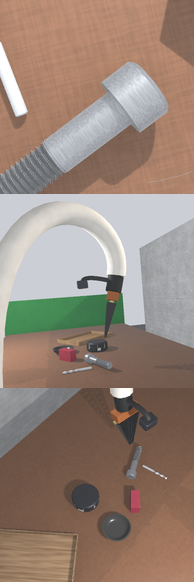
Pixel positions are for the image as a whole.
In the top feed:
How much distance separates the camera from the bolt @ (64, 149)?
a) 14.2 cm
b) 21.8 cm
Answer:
b) 21.8 cm
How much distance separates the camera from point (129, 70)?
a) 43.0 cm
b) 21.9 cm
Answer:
b) 21.9 cm
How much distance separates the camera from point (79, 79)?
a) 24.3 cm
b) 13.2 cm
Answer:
a) 24.3 cm
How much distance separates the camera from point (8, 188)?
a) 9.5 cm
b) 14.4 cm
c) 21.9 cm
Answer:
c) 21.9 cm
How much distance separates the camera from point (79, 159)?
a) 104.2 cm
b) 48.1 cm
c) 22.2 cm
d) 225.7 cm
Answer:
c) 22.2 cm
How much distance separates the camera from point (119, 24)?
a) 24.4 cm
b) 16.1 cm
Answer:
a) 24.4 cm
